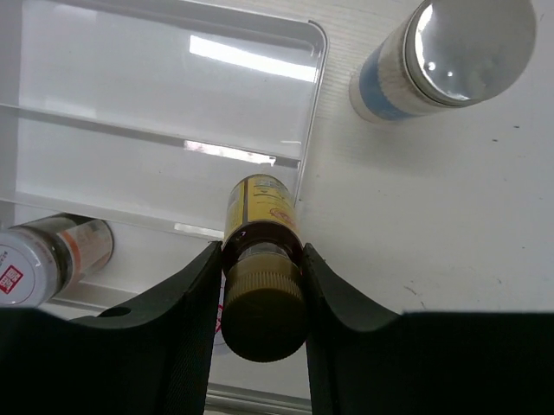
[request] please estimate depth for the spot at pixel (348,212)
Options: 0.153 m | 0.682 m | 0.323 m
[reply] 0.323 m
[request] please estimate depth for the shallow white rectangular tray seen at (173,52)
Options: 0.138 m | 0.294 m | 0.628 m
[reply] 0.294 m
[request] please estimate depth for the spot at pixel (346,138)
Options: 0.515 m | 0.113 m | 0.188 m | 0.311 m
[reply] 0.311 m
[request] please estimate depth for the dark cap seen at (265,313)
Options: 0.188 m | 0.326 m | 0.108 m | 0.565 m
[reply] 0.108 m
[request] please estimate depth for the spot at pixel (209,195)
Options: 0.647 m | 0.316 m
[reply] 0.316 m
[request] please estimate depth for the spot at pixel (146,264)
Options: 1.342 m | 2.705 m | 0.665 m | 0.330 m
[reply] 0.330 m
